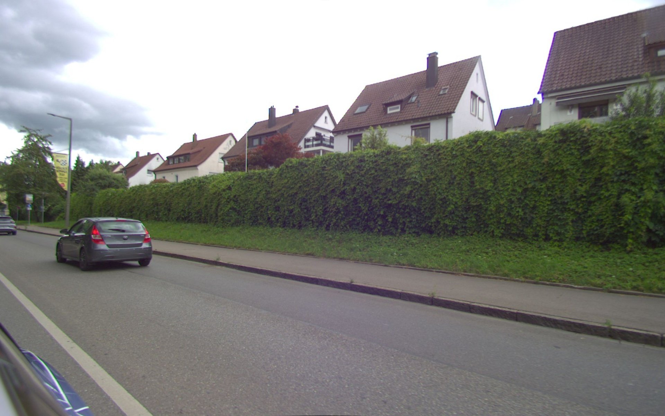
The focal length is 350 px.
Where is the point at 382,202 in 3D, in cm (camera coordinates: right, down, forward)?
(196, -14, 1227)

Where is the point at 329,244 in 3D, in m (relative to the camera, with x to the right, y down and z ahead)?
(0.07, 1.35, 12.67)

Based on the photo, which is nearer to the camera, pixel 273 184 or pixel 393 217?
pixel 393 217

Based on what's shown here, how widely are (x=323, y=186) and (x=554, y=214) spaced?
8079mm

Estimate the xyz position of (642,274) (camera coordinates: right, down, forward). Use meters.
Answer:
(6.12, 1.28, 6.71)

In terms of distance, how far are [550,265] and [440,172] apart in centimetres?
423

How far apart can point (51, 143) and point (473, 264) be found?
2635 inches

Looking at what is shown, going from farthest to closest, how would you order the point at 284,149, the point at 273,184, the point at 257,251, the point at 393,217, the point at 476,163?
1. the point at 284,149
2. the point at 273,184
3. the point at 257,251
4. the point at 393,217
5. the point at 476,163

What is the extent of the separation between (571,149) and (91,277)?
12.4 meters

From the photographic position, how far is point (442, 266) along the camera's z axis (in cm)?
896

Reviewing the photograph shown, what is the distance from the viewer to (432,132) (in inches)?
913

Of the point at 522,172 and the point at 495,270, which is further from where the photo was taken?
the point at 522,172

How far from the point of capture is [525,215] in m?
9.35

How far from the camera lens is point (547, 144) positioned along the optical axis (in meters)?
9.27

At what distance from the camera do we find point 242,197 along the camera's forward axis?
18.1 m

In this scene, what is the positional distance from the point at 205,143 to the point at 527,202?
46830 mm

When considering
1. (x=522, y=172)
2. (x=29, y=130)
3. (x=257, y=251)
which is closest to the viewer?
(x=522, y=172)

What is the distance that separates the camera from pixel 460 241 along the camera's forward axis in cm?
1028

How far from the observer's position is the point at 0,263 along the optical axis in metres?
10.4

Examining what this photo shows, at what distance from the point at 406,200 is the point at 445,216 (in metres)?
1.39

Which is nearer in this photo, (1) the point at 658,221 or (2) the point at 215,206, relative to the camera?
(1) the point at 658,221

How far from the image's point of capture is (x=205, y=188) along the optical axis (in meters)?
20.8

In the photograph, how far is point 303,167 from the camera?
1538cm
